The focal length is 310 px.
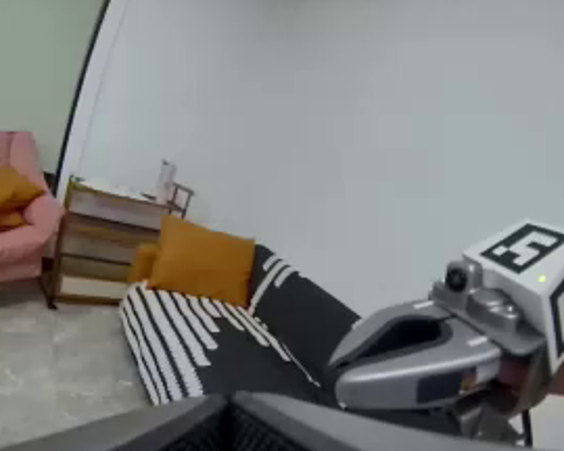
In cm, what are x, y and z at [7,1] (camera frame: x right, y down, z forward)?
(-154.4, -140.6, 121.4)

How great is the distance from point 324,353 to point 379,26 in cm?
159.7

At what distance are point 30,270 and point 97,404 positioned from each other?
0.747 m

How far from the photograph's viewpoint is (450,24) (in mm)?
1234

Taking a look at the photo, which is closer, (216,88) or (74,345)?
(74,345)

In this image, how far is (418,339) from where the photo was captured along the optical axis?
22.7 centimetres

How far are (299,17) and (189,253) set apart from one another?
66.10 inches

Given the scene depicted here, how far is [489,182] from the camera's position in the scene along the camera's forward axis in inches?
41.83

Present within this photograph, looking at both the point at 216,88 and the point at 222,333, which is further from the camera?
the point at 216,88

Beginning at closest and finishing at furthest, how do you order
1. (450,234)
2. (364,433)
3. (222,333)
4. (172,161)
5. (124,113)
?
(364,433)
(450,234)
(222,333)
(124,113)
(172,161)

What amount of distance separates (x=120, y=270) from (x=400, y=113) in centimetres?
176.8

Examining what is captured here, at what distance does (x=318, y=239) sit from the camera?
1497 millimetres

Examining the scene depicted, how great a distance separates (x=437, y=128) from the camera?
48.17 inches

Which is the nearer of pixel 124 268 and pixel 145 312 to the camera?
pixel 145 312

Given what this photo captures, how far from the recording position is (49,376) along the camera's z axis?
98.0 centimetres

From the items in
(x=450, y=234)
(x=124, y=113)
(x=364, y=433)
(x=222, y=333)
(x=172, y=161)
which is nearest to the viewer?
(x=364, y=433)

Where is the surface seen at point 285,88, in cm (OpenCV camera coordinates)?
(3.7, -83.2, 186.4)

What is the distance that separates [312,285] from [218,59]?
159.5 centimetres

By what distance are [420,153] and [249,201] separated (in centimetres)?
98.1

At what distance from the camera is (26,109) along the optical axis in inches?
59.05

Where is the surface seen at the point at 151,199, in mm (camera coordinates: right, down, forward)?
(-777, -166, 1779)

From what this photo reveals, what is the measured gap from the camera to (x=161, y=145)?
192.1 cm

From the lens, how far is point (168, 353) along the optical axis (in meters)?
1.046
